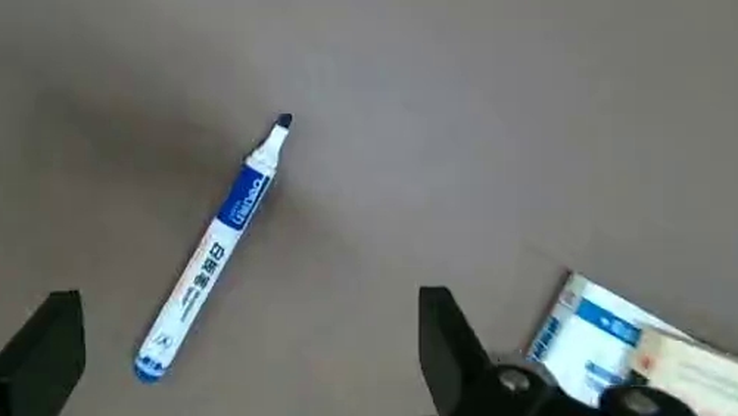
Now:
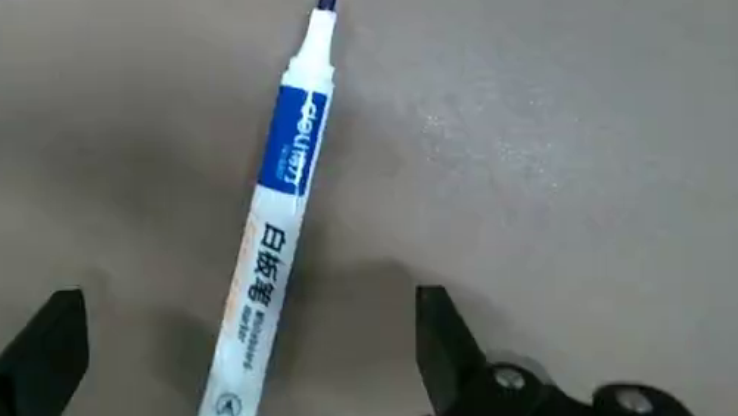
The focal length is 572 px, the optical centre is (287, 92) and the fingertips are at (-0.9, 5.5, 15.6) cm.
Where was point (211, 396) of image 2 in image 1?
[155, 333]
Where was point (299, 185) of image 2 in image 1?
[241, 225]
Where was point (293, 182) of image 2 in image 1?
[238, 223]
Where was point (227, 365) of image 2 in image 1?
[168, 318]
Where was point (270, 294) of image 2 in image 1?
[207, 282]
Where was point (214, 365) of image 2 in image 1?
[161, 316]
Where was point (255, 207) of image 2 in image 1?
[210, 230]
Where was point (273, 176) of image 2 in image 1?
[226, 217]
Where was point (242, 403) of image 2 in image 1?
[173, 340]
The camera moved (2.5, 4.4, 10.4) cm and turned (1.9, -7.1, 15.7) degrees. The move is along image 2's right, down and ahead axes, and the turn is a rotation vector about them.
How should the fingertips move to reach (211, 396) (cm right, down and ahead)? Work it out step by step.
In image 1: (155, 333)
Lens distortion: small
Corrected for the turn = (155, 333) rotated by (-1.9, 7.1, -15.7) degrees = (298, 369)
Parallax in x = 298 − 211 = 87 px
Pixels from centre = 298 − 287 = 11 px
Depth = (focal length × move right − pixels from centre × move ahead) ÷ parallax = (572 × 2.5 − 11 × 10.4) ÷ 87 = (1430 − 114.4) ÷ 87 = 1315.6 ÷ 87 = 15.1 cm
Right of the camera = (x − centre x) × depth ÷ focal length = (211 − 287) × 15.1 ÷ 572 = -2.0 cm
Down from the camera = (y − centre y) × depth ÷ focal length = (396 − 92) × 15.1 ÷ 572 = 8.0 cm
Offset = (right, down, depth) − fingertips = (-2.0, 8.0, 15.1) − (-0.9, 5.5, 15.6) = (-1.1, 2.5, -0.5) cm
Would closing now pinch that exact spot? no
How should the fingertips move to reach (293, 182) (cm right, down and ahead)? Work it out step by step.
In image 1: (238, 223)
Lens distortion: small
Corrected for the turn = (238, 223) rotated by (-1.9, 7.1, -15.7) degrees = (348, 242)
Parallax in y = 242 − 182 = 60 px
Pixels from centre = 242 − 92 = 150 px
Depth = (focal length × move down − pixels from centre × move ahead) ÷ parallax = (572 × 4.4 − 150 × 10.4) ÷ 60 = (2516.8 − 1560) ÷ 60 = 956.8 ÷ 60 = 15.9 cm
Right of the camera = (x − centre x) × depth ÷ focal length = (293 − 287) × 15.9 ÷ 572 = 0.2 cm
Down from the camera = (y − centre y) × depth ÷ focal length = (182 − 92) × 15.9 ÷ 572 = 2.5 cm
Offset = (right, down, depth) − fingertips = (0.2, 2.5, 15.9) − (-0.9, 5.5, 15.6) = (1.1, -3.0, 0.3) cm
Would closing now pinch that exact spot? no
